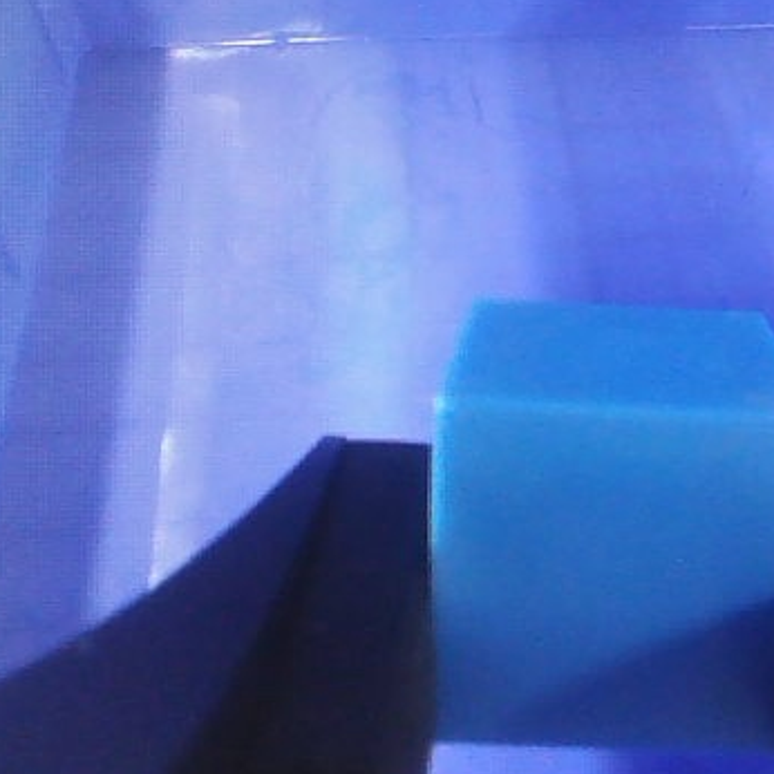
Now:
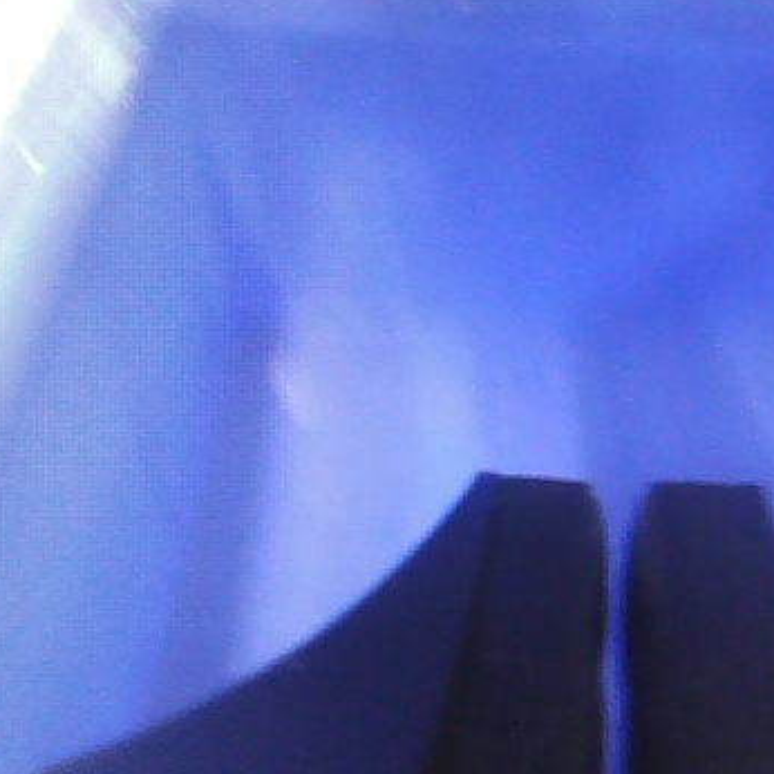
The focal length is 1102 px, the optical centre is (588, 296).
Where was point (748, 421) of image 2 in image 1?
[726, 147]
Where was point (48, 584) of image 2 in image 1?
out of view
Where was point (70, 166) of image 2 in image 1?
out of view
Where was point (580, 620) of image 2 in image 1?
on the gripper
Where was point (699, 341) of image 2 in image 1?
[667, 55]
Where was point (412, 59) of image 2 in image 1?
out of view
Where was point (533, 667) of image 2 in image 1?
on the gripper
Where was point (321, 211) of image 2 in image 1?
out of view
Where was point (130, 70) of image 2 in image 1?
out of view
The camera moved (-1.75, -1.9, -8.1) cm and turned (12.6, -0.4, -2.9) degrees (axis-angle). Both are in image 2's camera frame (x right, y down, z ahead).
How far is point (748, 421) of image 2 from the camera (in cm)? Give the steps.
Match in image 1: (726, 147)
Lens distortion: small
Corrected for the turn = (726, 147) rotated by (-12.6, 0.4, 2.9) degrees = (734, 398)
Disparity in y = 398 - 421 = -23 px
Pixels from centre = 398 - 296 = 102 px
Depth = (focal length * move down - pixels from centre * move ahead) / disparity = (1102 * (-1.9) - 102 * (-8.1)) / (-23) = (-2093.8 - (-826.2)) / (-23) = -1267.6 / (-23) = 55.1 cm
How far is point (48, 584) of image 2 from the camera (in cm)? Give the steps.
Match in image 1: out of view, so can't triangulate
Estimated depth ≈ 30.6 cm
